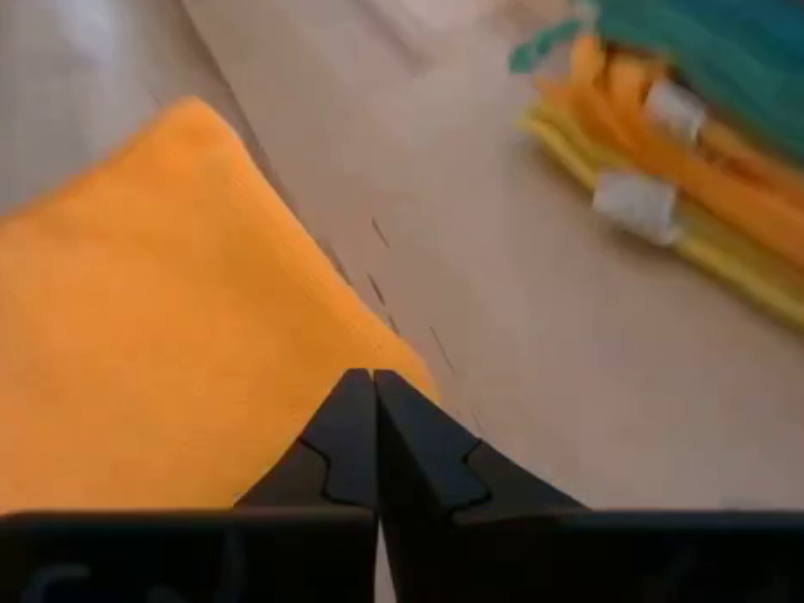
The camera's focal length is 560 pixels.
The span of the white tag seen at (635, 197) from edge to edge is 1.5 cm.
The camera sees the cloth seen at (94, 363) at a depth of 15.8 cm.
The length of the white tag seen at (635, 197) is about 2.1 cm.
